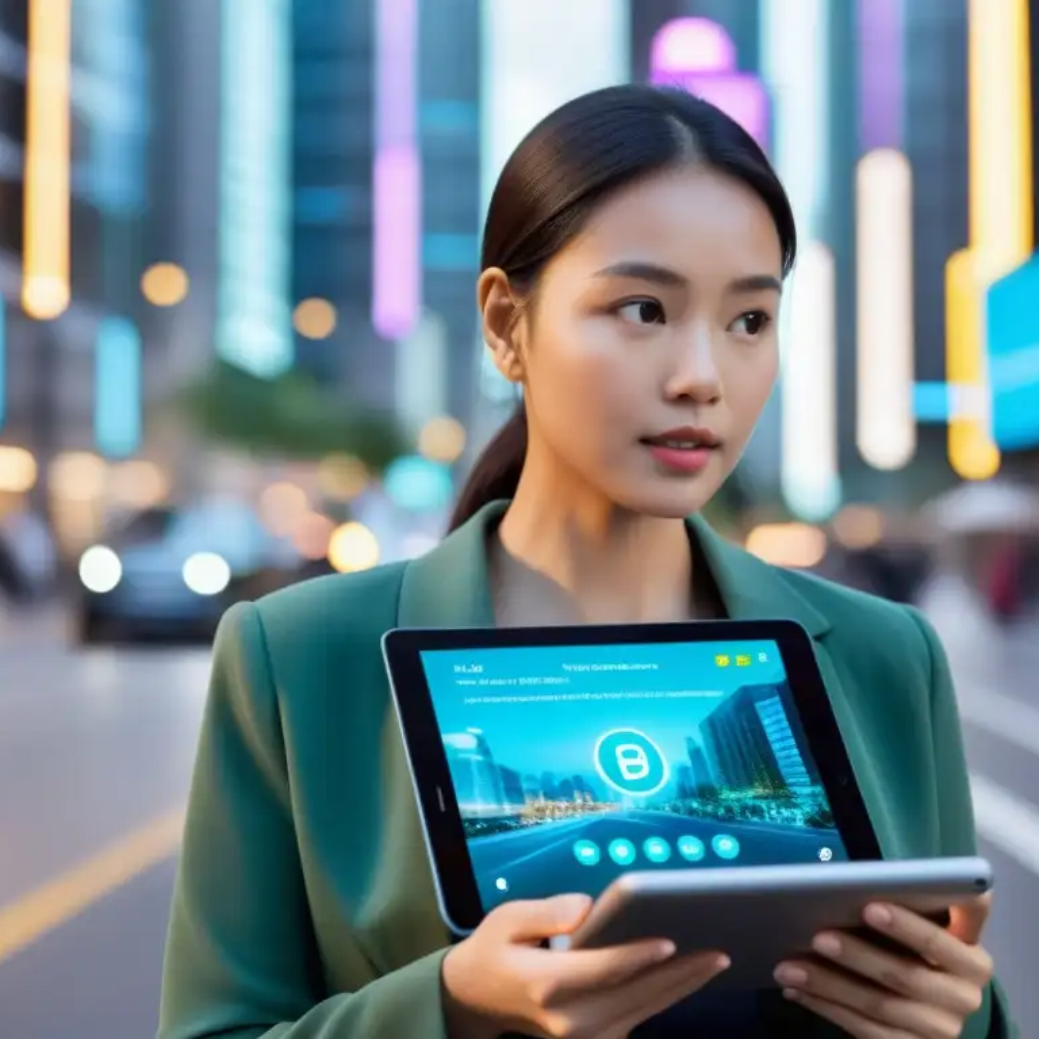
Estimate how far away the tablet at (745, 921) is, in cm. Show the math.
Edges: (589, 911), (989, 891)
Actual size ≈ 28.2 cm
Apparent size = √((989 − 589)² + (911 − 891)²) = 400 px
Focal length ≈ 2000 px
Depth = focal length × actual size ÷ apparent size = 2000 × 28.2 ÷ 400 = 141.0 cm
